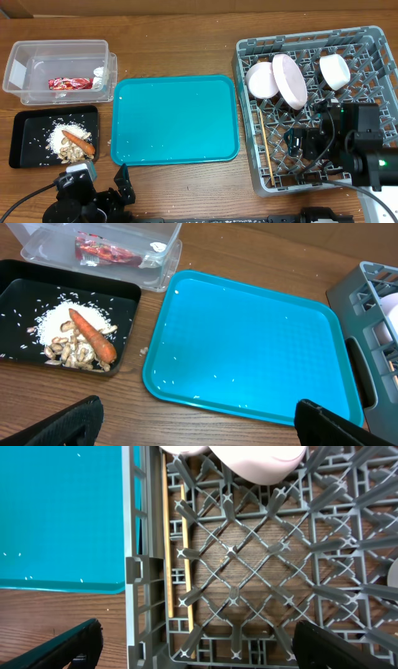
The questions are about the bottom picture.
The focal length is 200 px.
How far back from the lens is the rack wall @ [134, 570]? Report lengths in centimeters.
23.3
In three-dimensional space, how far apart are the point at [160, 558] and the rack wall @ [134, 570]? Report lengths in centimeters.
6.1
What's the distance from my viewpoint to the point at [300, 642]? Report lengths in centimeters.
9.0
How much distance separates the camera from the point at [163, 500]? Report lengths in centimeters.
29.6
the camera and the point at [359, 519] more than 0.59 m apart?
No
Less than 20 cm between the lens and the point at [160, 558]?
No
